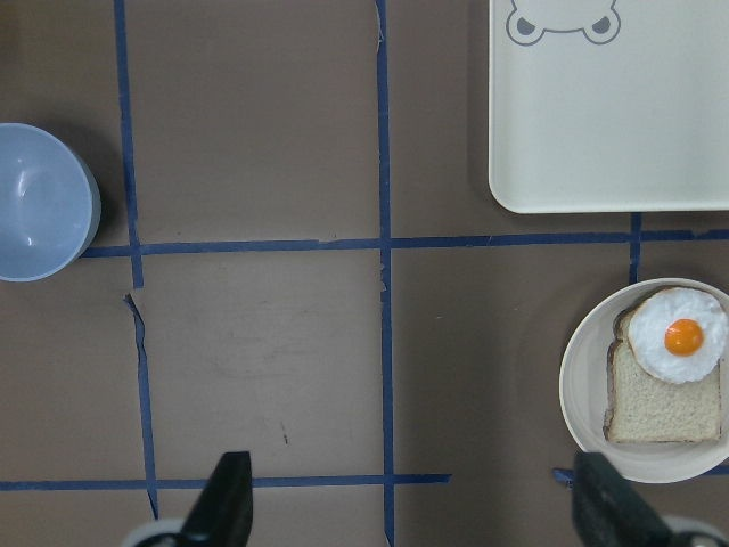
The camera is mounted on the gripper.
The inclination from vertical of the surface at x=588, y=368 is 89 deg.
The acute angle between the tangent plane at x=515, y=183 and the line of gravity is 89 deg.
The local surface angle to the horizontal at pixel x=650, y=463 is 36 deg.
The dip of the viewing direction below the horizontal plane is 84 deg.
